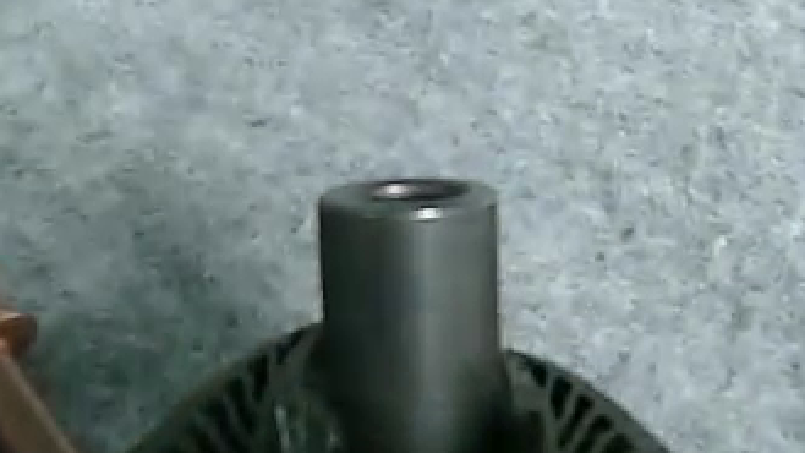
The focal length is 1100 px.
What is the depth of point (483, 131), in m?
0.234
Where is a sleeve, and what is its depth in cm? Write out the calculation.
Location: (407, 356)
Endpoints: (316, 364), (505, 364)
Size in pixels = 505 − 316 = 189 px
Actual size ≈ 2.0 cm
Depth = focal length × actual size / size in pixels = 1100 × 2.0 / 189 = 11.6 cm
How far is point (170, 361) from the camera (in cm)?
18.5
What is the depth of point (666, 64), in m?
0.263
